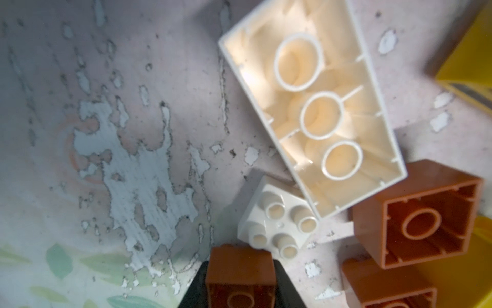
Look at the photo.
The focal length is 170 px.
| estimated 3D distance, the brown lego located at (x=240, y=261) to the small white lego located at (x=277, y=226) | 2.4 cm |
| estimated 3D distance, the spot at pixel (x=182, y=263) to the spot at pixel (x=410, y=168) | 12.1 cm |
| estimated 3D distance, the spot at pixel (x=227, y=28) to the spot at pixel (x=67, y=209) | 11.1 cm |
